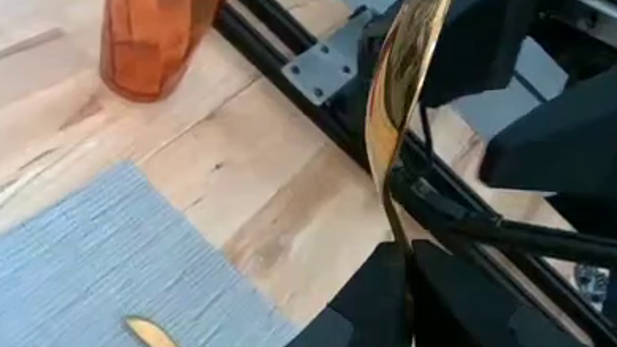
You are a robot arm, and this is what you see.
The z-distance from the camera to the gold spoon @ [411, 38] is 9.5 cm.
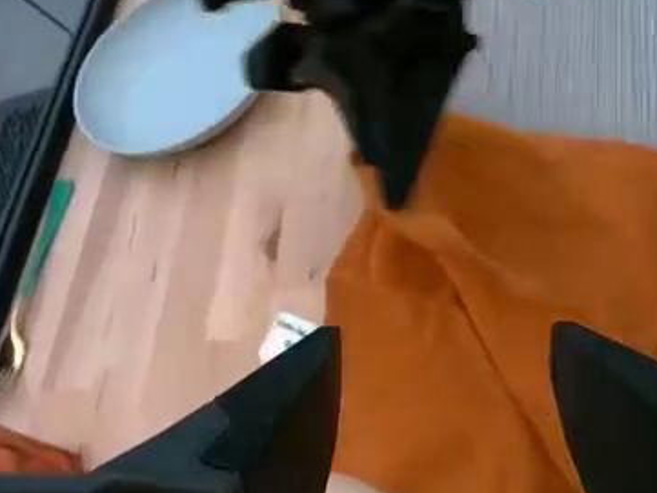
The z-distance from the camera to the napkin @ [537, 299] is 32.5 cm.
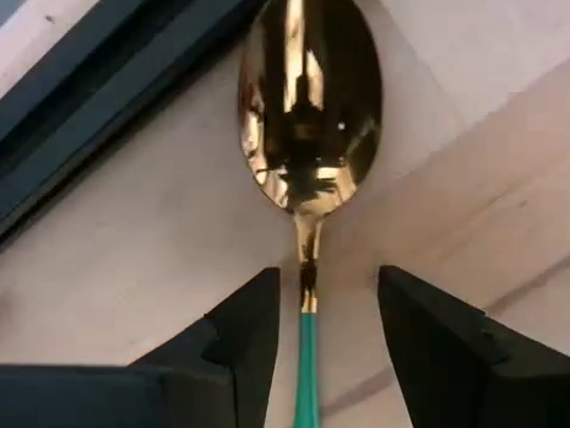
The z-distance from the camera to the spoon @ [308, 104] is 9.0 cm.
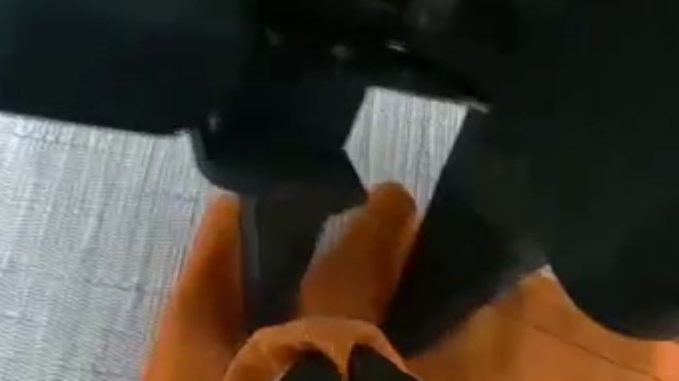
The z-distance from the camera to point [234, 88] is 10.1 cm.
